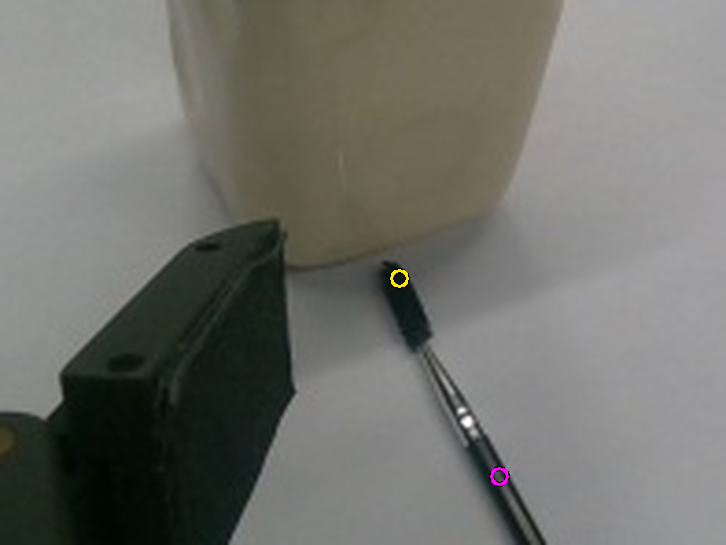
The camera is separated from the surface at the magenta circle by 0.19 metres.
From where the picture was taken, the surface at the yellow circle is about 0.22 metres away.
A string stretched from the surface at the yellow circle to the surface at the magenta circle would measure 0.06 metres.
